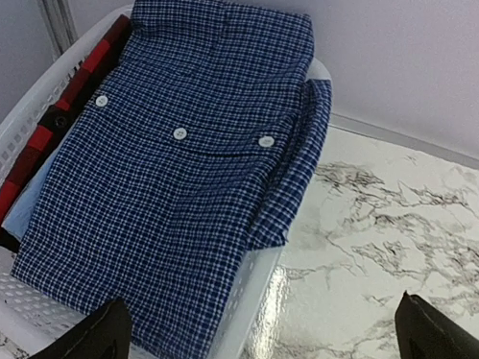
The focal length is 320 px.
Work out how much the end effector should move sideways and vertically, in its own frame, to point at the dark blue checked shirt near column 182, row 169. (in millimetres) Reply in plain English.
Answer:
To center the dark blue checked shirt near column 182, row 169 on the tool axis, the gripper moves 71 millimeters left and 45 millimeters down.
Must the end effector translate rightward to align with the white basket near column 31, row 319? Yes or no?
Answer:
no
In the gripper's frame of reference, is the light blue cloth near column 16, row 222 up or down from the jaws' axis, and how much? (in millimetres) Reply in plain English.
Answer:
The up/down offset of the light blue cloth near column 16, row 222 from the tool axis, in the gripper's own frame, is 65 millimeters down.
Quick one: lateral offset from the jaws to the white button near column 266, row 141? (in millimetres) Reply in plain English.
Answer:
The left/right gap between the gripper fingers and the white button near column 266, row 141 measures 3 millimeters right.
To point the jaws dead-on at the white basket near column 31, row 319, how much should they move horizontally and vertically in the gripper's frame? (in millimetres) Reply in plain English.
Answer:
To center the white basket near column 31, row 319 on the tool axis, the gripper moves 163 millimeters left and 90 millimeters down.
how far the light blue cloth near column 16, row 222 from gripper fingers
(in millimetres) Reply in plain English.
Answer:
Measured at the fingertips, my distance to the light blue cloth near column 16, row 222 is 258 millimeters.
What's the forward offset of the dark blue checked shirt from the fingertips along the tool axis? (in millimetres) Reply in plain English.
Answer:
In the gripper's forward direction, the gap from the tips to the dark blue checked shirt measures 189 millimeters.
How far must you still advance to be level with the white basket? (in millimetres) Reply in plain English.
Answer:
The approach-axis offset between the TCP and the white basket is 41 millimeters.
